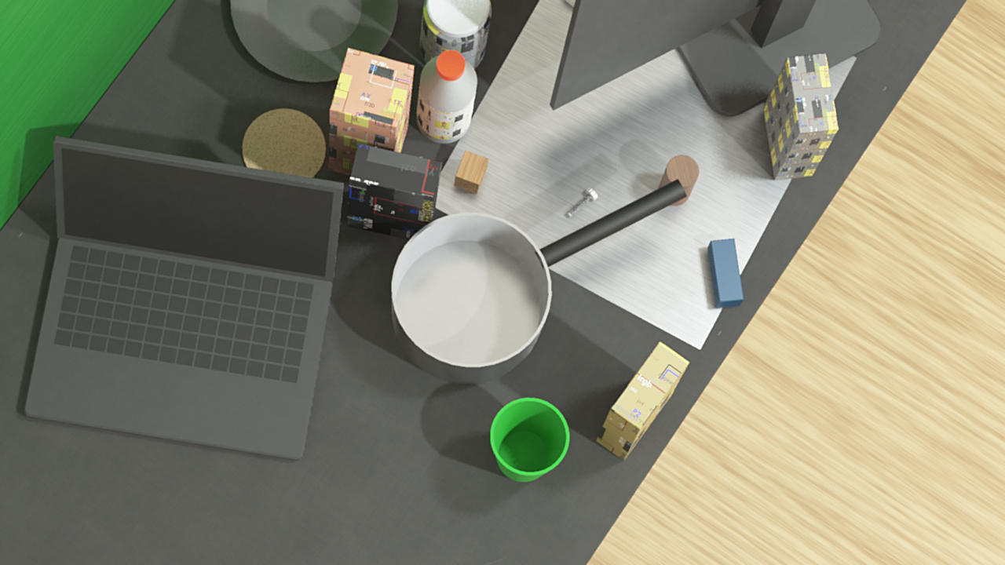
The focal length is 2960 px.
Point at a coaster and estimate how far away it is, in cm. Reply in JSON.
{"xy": [284, 143], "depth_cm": 326.7}
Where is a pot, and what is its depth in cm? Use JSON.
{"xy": [487, 288], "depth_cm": 323.9}
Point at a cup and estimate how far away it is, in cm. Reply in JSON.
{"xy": [528, 439], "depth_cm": 319.9}
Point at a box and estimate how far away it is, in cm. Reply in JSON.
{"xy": [800, 116], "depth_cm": 313.2}
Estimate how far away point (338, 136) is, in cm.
314.2
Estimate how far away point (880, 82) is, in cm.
333.4
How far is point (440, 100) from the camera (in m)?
3.15
